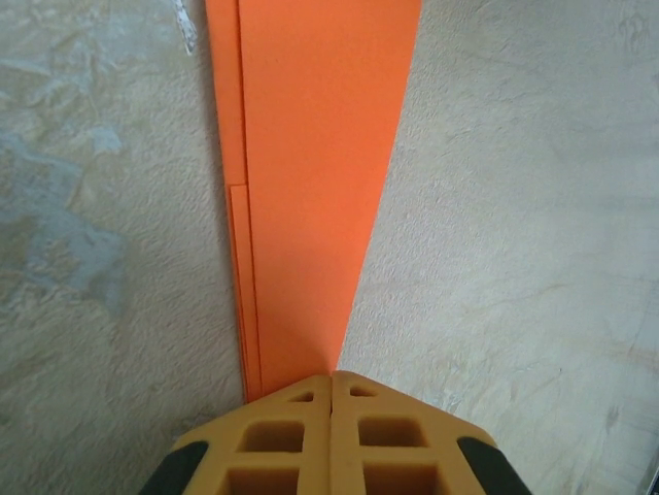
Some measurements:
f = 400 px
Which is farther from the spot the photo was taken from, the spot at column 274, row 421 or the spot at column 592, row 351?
spot at column 592, row 351
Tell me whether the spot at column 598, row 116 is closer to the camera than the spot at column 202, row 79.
No
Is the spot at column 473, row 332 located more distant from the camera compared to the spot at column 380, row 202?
Yes
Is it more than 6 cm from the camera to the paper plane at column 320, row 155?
Yes
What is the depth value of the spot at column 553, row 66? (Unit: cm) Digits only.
15.9
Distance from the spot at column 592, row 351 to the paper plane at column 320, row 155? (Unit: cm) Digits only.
21.2
